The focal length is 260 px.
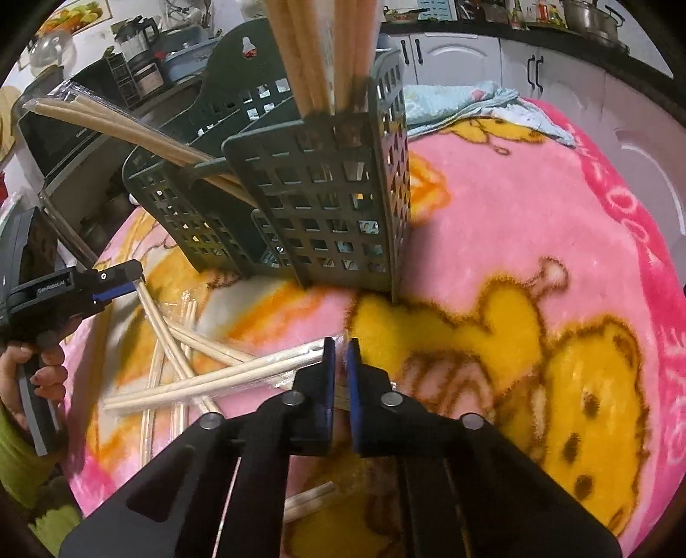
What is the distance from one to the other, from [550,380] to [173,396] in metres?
0.22

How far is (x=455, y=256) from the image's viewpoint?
0.15 metres

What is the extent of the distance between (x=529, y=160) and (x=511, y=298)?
179 millimetres

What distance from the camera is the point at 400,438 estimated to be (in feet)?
0.21

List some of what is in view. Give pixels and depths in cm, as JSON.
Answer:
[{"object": "dark green slotted utensil holder", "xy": [325, 198], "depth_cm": 10.7}, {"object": "crumpled light blue cloth", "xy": [484, 102], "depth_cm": 27.9}]

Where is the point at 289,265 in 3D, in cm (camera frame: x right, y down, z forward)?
(-3.2, -1.0, 16.2)

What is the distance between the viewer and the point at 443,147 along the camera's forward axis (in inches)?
9.35

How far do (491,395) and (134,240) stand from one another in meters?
0.45

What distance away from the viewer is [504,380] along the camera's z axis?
106 mm

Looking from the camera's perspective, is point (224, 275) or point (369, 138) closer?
point (369, 138)

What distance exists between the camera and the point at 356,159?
0.271 ft

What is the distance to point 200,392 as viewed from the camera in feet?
0.43

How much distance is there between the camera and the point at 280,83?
0.12m

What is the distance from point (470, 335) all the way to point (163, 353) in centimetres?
21.0

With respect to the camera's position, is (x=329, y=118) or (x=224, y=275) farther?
(x=224, y=275)

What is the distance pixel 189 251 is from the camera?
0.629ft

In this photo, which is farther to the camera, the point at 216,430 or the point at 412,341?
the point at 412,341

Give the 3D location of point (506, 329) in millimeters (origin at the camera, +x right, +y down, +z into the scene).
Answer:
(89, 26, 120)
